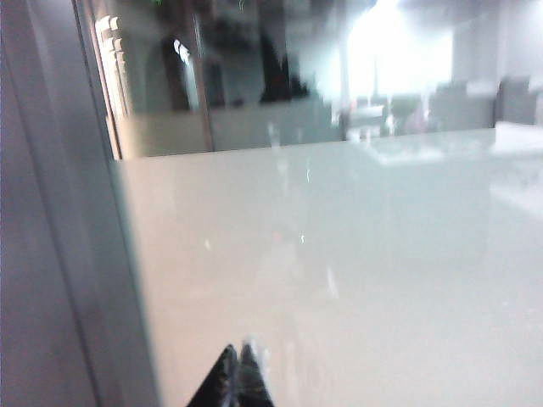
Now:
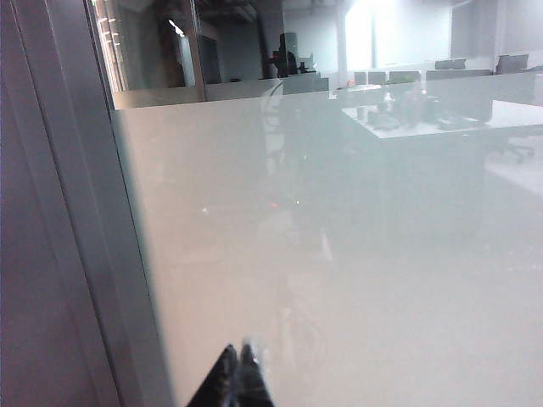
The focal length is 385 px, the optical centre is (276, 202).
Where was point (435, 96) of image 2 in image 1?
[438, 119]
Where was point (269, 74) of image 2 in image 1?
[272, 98]
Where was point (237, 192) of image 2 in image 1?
[236, 220]
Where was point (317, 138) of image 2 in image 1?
[319, 163]
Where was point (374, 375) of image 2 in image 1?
out of view
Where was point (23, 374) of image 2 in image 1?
out of view
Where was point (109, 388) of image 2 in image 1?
out of view
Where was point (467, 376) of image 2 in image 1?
out of view
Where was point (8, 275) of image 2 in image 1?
out of view
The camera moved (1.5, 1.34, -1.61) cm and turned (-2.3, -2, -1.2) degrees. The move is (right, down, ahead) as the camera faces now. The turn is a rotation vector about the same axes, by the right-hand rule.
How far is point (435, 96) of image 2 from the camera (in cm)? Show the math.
Match in image 1: (438, 119)
Lens distortion: small
Corrected for the turn = (438, 119) rotated by (2.3, 2, 1.2) degrees = (458, 105)
Shift in x = 458 - 435 = 23 px
Pixels from centre = 458 - 276 = 182 px
Depth = (focal length * move right - pixels from centre * move ahead) / shift = (385 * 1.5 - 182 * (-1.61)) / 23 = (577.5 - (-293.02)) / 23 = 870.52 / 23 = 37.8 cm
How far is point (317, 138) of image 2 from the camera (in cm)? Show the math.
Match in image 1: (319, 163)
Lens distortion: small
Corrected for the turn = (319, 163) rotated by (2.3, 2, 1.2) degrees = (334, 148)
Shift in x = 334 - 317 = 17 px
Pixels from centre = 334 - 276 = 58 px
Depth = (focal length * move right - pixels from centre * move ahead) / shift = (385 * 1.5 - 58 * (-1.61)) / 17 = (577.5 - (-93.38)) / 17 = 670.88 / 17 = 39.5 cm
